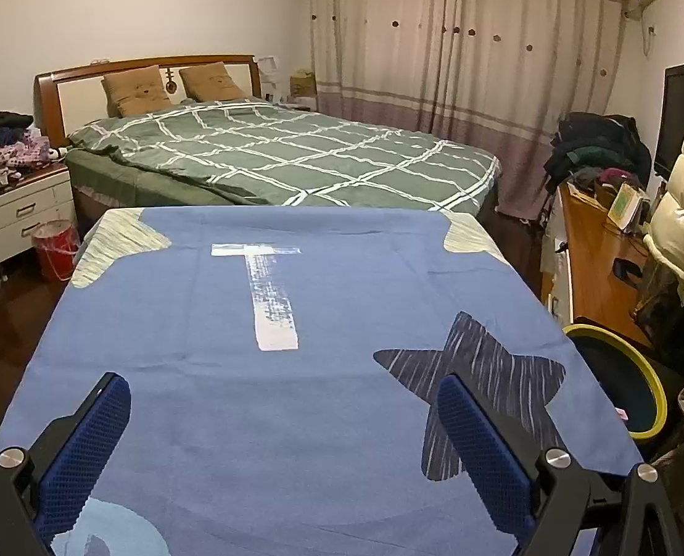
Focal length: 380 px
[request] For this image, determine the depth of the bed at (x=283, y=158). Measure in meters.
[reply] Roughly 1.6 meters from the viewpoint.
[request] Tell me how far into the scene point (x=430, y=177) sits, measured from the camera. Measure in meters.
[reply] It's 1.5 meters away.
[request] Estimate how far the bed at (x=283, y=158) lies from point (x=288, y=79) in the physical scene. Measure in meters.
[reply] Close to 2.3 meters.
[request] Is point (x=521, y=448) at less than 0.1 meters from the camera?
[reply] Yes.
[request] How far away does point (x=576, y=213) sit from the point where this was shot (meters)?
[reply] I'd say 1.5 meters.
[request] What's the camera depth reading for point (x=210, y=136) (meters)?
[reply] Roughly 1.8 meters.
